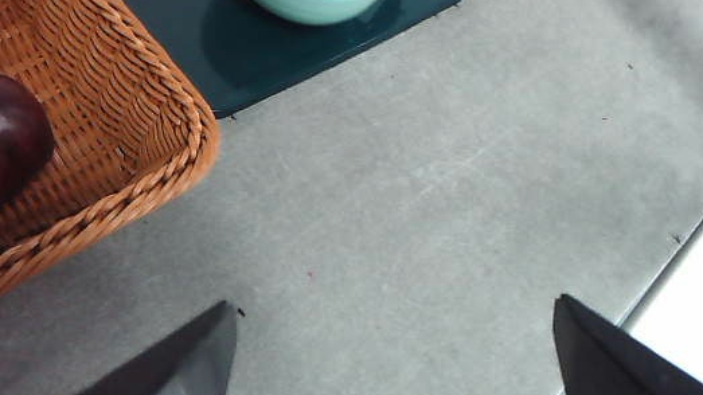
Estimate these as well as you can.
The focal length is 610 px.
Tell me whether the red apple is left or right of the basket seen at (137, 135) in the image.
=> left
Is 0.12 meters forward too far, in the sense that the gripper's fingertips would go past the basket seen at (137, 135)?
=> no
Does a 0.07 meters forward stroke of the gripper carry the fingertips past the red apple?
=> no
